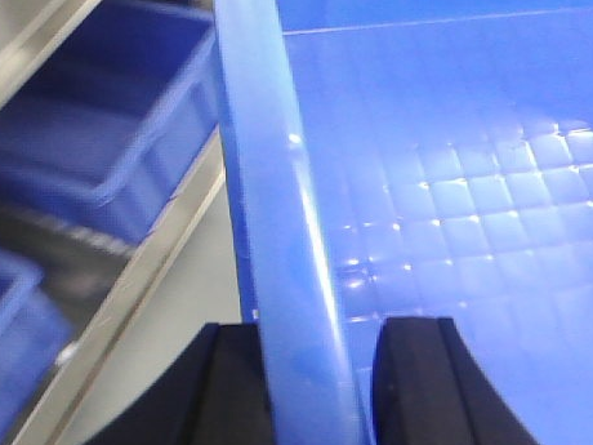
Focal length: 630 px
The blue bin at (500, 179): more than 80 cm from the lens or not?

No.

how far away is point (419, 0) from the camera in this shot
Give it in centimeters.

37 cm.

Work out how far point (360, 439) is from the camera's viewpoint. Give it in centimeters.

10 cm.

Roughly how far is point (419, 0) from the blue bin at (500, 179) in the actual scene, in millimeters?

123 mm.

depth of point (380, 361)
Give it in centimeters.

10 cm.

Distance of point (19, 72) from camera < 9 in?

No.

